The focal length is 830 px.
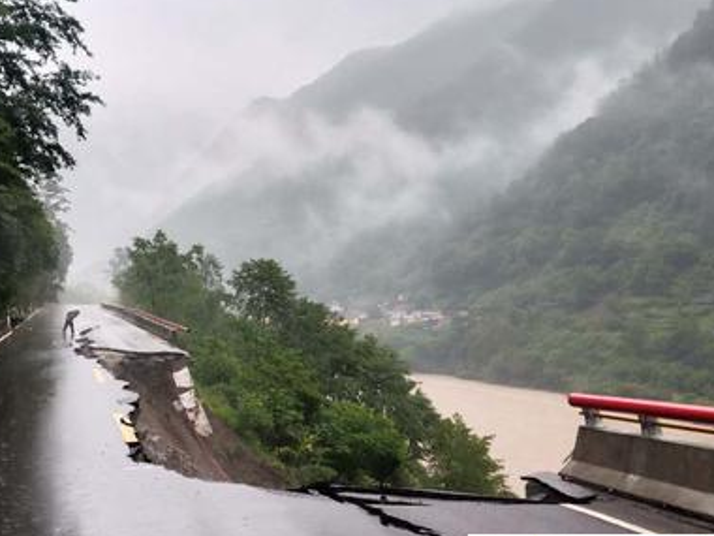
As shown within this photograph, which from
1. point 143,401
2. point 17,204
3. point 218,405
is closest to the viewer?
point 143,401

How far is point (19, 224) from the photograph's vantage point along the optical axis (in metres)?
33.8

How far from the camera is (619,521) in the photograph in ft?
22.8

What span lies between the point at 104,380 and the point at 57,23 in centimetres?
2144

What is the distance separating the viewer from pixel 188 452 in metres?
14.0

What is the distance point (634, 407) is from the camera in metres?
8.00

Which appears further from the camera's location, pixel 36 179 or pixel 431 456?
pixel 431 456

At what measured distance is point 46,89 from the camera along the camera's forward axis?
32.3 m

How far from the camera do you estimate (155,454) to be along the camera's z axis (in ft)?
33.8

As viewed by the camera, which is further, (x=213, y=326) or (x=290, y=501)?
(x=213, y=326)

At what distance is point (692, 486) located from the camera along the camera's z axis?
7.33m

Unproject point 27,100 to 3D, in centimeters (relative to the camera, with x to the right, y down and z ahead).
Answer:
(-1330, -675, 3224)

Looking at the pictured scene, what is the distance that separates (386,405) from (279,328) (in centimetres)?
1121

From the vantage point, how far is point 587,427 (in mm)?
9073

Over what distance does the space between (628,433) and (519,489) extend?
65112 mm

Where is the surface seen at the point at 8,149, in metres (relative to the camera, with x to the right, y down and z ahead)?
(-13.29, -4.52, 30.42)

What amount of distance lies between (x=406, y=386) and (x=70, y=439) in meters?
55.1

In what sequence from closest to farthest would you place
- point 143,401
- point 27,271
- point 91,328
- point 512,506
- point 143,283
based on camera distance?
point 512,506
point 143,401
point 91,328
point 27,271
point 143,283

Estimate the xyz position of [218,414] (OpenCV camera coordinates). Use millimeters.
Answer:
(-4188, 4440, 24699)

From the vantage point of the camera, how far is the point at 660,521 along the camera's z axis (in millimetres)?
6972

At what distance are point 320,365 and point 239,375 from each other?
98.2 ft

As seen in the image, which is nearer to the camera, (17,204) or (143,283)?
(17,204)

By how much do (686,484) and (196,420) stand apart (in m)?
13.0
